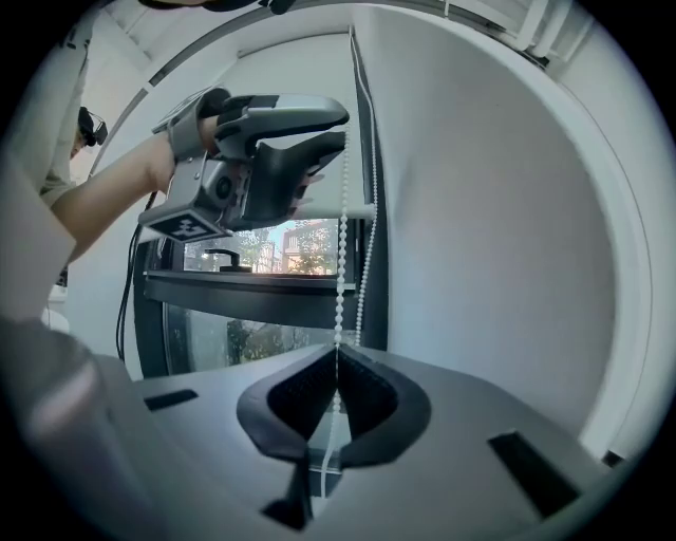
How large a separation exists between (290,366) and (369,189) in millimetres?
263

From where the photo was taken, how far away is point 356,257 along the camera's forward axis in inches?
11.00

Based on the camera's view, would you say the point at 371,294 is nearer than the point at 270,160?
No

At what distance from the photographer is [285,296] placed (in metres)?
0.292

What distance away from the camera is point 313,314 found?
0.934ft

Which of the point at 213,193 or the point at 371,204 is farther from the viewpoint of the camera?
the point at 371,204

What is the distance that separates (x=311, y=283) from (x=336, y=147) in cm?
21.0

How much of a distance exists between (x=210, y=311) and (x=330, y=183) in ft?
1.234

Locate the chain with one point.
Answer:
[340,263]

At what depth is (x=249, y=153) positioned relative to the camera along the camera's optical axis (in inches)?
4.23

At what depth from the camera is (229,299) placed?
0.995 feet

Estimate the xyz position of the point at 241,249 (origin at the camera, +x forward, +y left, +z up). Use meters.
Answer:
(0.422, 0.283, 0.055)

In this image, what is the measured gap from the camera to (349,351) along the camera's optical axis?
95 millimetres

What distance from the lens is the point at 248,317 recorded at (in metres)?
0.297

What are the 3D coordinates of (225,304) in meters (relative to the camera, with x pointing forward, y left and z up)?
(0.304, 0.248, -0.080)

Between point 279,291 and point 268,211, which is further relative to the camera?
point 279,291

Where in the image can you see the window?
(254, 247)

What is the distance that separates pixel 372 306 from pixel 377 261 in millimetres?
67

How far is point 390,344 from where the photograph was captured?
213mm
